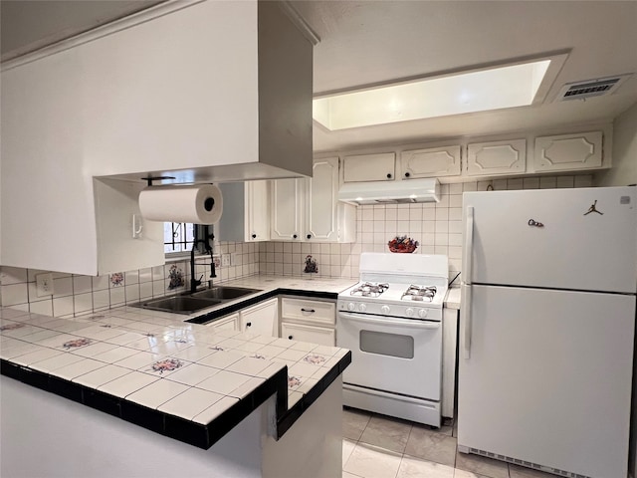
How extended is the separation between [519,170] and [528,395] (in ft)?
4.93

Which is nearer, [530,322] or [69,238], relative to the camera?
[69,238]

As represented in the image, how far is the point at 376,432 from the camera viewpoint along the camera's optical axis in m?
2.33

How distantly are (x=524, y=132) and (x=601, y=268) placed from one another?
1109mm

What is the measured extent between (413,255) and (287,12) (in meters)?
2.21

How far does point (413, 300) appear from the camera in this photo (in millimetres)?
2355

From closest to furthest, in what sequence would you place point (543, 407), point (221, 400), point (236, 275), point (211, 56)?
1. point (221, 400)
2. point (211, 56)
3. point (543, 407)
4. point (236, 275)

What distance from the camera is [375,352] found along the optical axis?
247 centimetres

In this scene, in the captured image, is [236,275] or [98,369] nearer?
[98,369]

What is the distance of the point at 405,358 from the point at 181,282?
5.81ft

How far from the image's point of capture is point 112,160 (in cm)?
111

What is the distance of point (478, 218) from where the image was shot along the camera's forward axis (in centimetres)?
201

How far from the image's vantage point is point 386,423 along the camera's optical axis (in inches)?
95.6

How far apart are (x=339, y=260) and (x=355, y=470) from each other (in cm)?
175

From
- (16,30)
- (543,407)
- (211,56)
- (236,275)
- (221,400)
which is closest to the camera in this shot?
(221,400)

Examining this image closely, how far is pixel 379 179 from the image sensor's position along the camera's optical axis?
279 cm

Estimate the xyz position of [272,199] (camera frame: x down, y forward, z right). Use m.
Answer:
(-0.38, 3.22, -0.45)

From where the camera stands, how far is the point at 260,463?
2.79 ft

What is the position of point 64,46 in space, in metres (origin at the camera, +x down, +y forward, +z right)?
(-0.67, 1.15, -0.88)

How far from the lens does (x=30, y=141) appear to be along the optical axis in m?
1.26

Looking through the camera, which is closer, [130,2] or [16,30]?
[130,2]

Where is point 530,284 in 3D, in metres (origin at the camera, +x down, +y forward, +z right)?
(0.26, 1.91, 1.21)

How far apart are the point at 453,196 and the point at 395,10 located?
6.83ft
